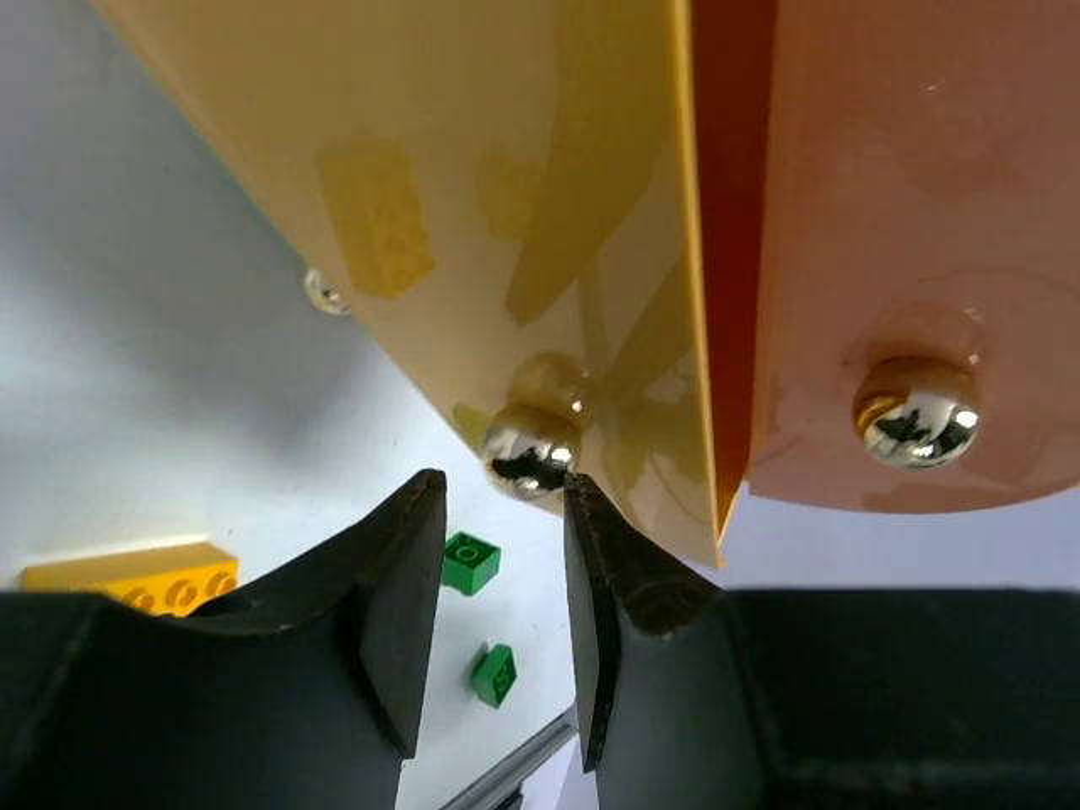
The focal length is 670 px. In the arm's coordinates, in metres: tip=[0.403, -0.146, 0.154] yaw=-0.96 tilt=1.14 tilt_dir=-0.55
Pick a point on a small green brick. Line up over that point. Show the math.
Small green brick: at (469, 561)
Where the gripper would land: (118, 368)
Error right in the picture: about 0.155 m
Error up in the picture: about -0.195 m
Picture right, in the arm's axes = (cos(yaw), sin(yaw)) = (cos(-0.96), sin(-0.96)) = (0.574, -0.819)
Picture up, in the arm's axes = (-sin(yaw), cos(yaw)) = (0.819, 0.574)
Move = error right * picture right + error up * picture up = 0.155 * (0.574, -0.819) + (-0.195) * (0.819, 0.574) = (-0.071, -0.239) m
Target = tip + move = (0.403, -0.146) + (-0.071, -0.239) = (0.332, -0.385) m
Length of the move = sqrt((-0.071)^2 + (-0.239)^2) = 0.249 m
Lined up before moving (within 0.02 m)? 0.249 >= 0.02, so no
